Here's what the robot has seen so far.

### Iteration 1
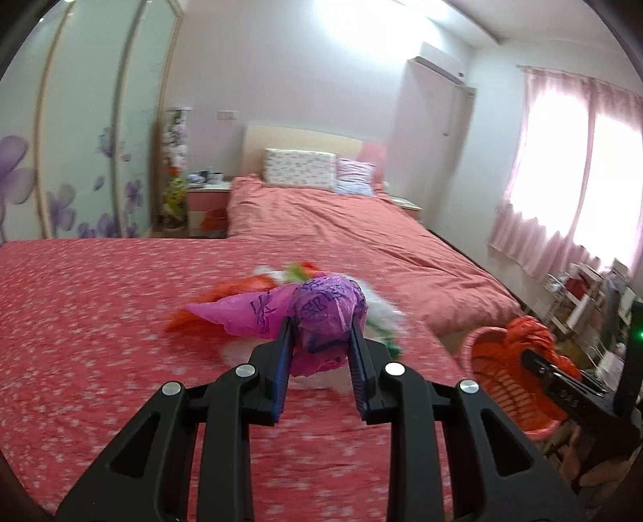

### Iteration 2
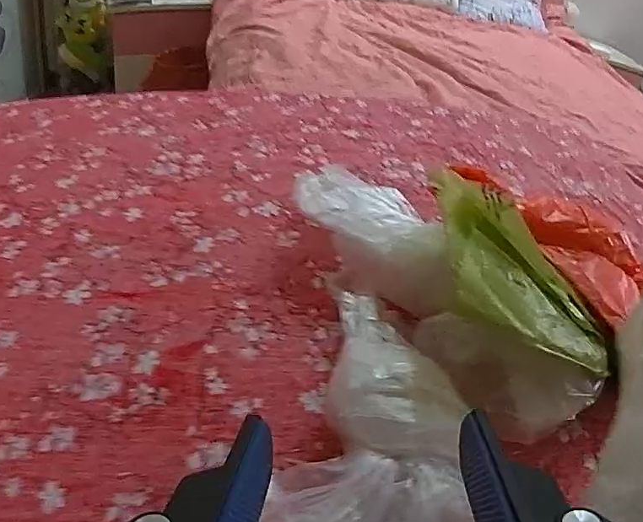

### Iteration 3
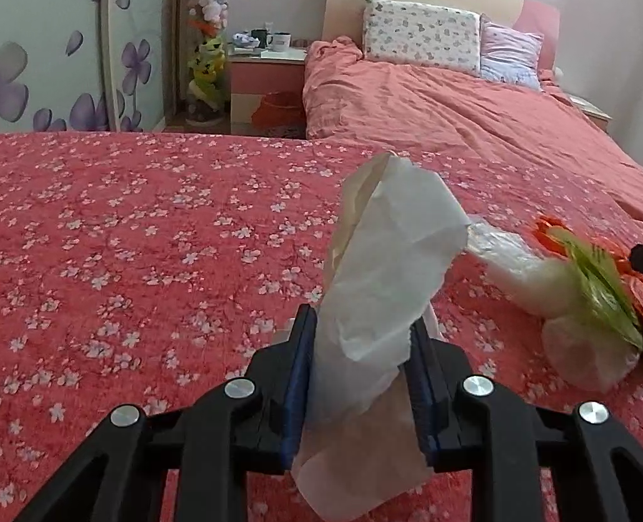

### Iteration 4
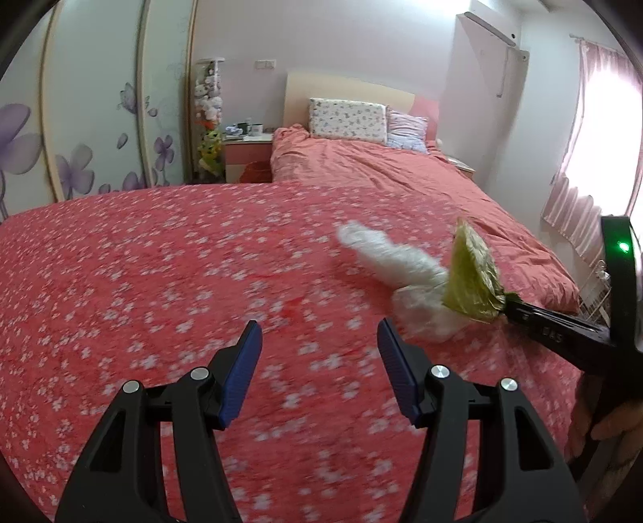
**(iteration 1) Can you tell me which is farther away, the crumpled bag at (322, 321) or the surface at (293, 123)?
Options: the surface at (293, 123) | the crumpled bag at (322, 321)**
the surface at (293, 123)

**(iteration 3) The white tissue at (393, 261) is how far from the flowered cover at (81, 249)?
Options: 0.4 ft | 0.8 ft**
0.8 ft

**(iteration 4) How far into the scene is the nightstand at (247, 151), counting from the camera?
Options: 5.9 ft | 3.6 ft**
5.9 ft

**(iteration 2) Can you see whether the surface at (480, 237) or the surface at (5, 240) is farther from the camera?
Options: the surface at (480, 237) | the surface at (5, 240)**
the surface at (5, 240)

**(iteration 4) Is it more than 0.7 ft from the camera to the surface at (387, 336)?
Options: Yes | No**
No

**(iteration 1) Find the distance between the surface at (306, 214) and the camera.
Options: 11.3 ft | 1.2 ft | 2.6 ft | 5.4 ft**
5.4 ft

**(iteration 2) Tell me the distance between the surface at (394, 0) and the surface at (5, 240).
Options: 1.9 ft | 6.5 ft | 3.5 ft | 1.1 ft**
6.5 ft

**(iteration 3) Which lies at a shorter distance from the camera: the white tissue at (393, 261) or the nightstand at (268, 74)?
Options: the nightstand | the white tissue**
the white tissue

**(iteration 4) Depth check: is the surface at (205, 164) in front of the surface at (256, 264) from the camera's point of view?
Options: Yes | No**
No

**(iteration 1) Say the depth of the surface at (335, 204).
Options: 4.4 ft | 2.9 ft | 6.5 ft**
6.5 ft

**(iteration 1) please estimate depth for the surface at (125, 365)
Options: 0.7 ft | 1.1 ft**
0.7 ft

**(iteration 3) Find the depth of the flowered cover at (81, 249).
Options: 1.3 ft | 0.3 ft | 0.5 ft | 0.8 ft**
0.8 ft

